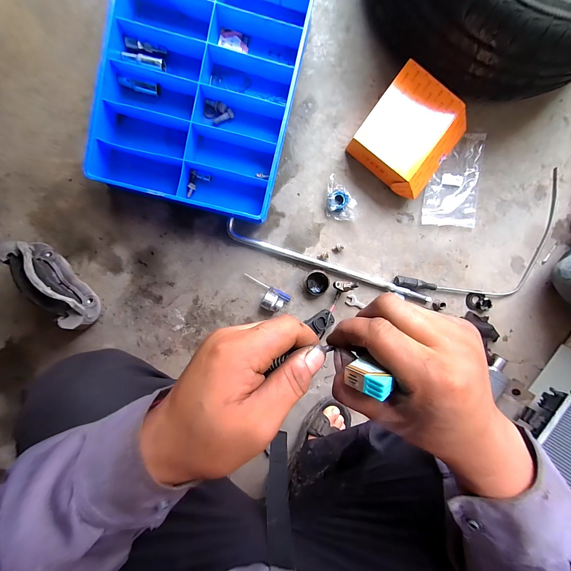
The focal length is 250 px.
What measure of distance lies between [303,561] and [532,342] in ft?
2.324

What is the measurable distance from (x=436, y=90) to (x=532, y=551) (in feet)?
2.152

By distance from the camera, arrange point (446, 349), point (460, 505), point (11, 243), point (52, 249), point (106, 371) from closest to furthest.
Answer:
point (446, 349)
point (460, 505)
point (106, 371)
point (11, 243)
point (52, 249)

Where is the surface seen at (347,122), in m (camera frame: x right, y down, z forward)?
(0.136, -0.353, 0.551)

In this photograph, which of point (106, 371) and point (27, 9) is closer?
point (106, 371)

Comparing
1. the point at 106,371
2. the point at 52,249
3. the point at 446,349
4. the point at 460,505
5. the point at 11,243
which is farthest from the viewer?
the point at 52,249

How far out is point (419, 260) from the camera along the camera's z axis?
59.2 centimetres

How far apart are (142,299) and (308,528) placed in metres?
0.517

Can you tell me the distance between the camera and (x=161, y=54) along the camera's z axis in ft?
1.648

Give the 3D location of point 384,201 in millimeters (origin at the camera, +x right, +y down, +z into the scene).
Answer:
(222, -188, 563)

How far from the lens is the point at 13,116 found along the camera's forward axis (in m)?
0.517

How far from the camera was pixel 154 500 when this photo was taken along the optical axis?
6.05 inches

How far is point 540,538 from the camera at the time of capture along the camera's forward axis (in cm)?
15.9

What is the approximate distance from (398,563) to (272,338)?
301 mm

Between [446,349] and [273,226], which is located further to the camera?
[273,226]

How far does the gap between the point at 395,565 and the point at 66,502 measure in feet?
1.025

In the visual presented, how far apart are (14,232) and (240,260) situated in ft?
1.583

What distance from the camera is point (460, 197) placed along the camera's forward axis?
22.80 inches

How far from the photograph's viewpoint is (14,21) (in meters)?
0.514

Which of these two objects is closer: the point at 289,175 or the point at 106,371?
the point at 106,371

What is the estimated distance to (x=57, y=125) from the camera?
1.744 feet

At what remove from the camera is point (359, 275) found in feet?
1.934

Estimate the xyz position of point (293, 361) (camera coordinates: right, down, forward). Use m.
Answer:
(0.005, 0.051, 0.167)
